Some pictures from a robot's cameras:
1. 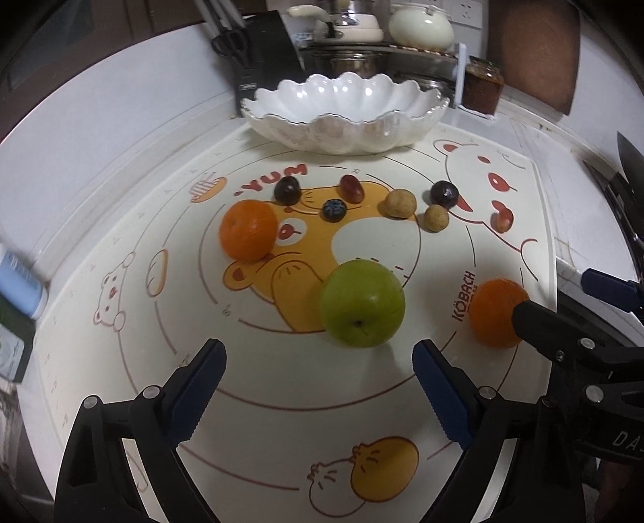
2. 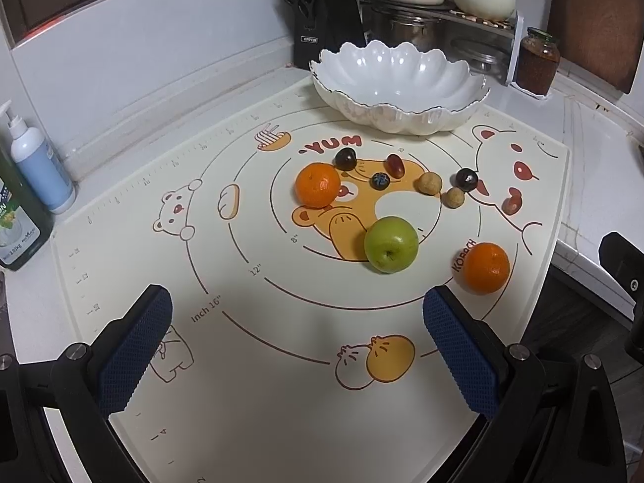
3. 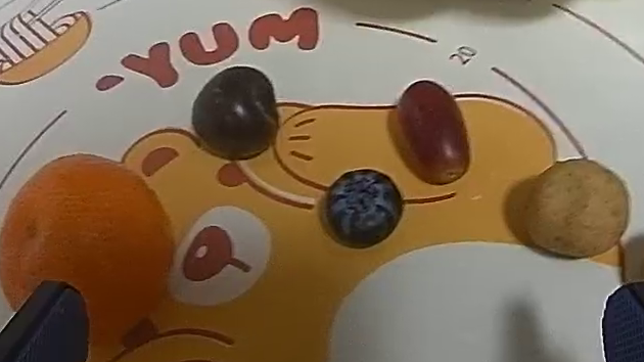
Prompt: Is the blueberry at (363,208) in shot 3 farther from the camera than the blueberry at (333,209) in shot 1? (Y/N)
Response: N

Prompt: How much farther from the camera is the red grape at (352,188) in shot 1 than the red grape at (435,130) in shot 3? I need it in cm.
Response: 3.6

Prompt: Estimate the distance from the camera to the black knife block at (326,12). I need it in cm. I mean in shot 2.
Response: 49.8

